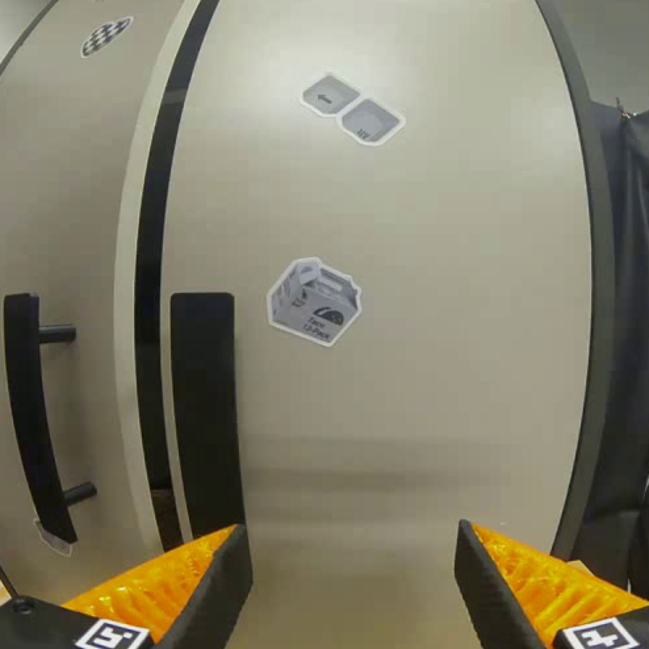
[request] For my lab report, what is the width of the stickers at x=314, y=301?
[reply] Maybe 4.4 centimeters.
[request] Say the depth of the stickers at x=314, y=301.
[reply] Somewhere near 20.2 centimeters.
